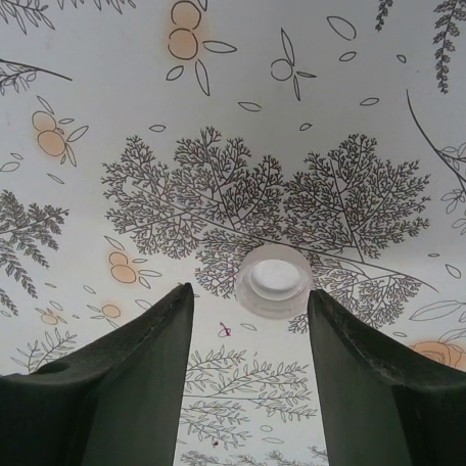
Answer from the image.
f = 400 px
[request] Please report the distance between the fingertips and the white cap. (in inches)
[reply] 0.6 inches
